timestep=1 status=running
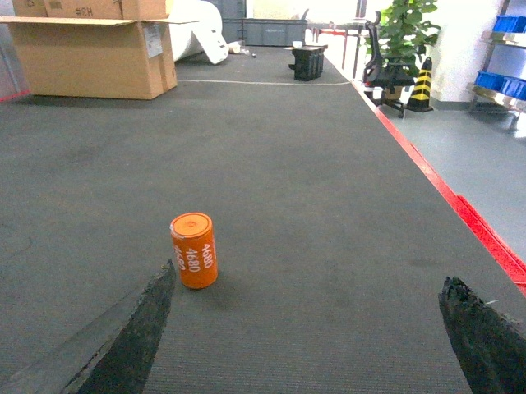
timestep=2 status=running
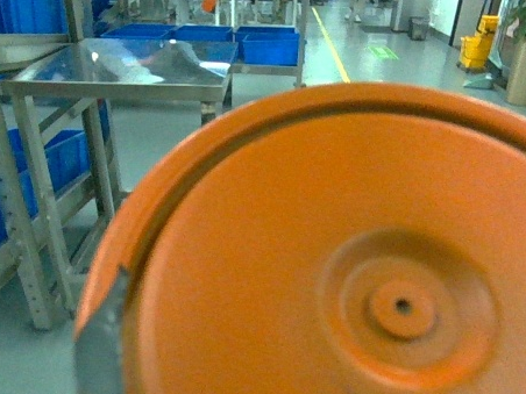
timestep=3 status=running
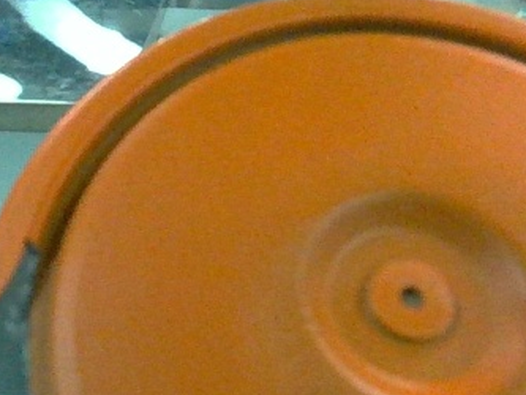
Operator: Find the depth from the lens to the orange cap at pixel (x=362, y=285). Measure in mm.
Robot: 92 millimeters
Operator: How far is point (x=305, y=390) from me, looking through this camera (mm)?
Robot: 85 millimeters
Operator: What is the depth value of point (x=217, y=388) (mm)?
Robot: 82 millimeters
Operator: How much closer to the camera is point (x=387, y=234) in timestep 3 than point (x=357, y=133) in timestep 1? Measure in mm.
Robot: 805 millimeters
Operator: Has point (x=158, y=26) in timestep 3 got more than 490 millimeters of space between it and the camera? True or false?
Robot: True
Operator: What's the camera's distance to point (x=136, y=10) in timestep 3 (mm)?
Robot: 1072 millimeters
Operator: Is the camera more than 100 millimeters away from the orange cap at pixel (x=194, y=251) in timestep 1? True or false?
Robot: True
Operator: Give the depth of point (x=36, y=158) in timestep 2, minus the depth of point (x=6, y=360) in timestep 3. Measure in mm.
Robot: 1165 millimeters
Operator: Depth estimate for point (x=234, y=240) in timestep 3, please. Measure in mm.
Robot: 92 millimeters
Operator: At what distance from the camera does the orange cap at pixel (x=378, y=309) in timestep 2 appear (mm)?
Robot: 89 millimeters
